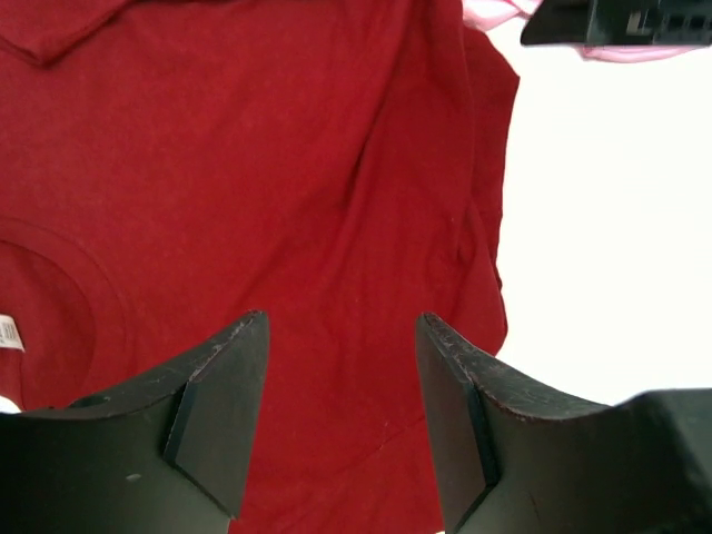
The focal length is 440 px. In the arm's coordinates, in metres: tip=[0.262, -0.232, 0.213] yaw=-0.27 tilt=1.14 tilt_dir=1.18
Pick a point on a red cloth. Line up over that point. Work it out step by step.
Red cloth: pixel (214, 160)
Going straight down, the gripper lands at: (289, 353)
Gap right in the image ≈ -0.064 m
Gap up in the image ≈ 0.149 m
Image right, in the arm's axes = (cos(yaw), sin(yaw)) = (cos(-0.27), sin(-0.27)) = (0.964, -0.267)
Image up, in the arm's axes = (-sin(yaw), cos(yaw)) = (0.267, 0.964)
Move = gap right × image right + gap up × image up = -0.064 × (0.964, -0.267) + 0.149 × (0.267, 0.964) = (-0.022, 0.161) m
Target = tip + move = (0.262, -0.232) + (-0.022, 0.161) = (0.240, -0.071) m
Length of the move = √((-0.022)² + 0.161²) = 0.162 m
Lined up already (within 0.02 m)? 0.162 ≥ 0.02, so no
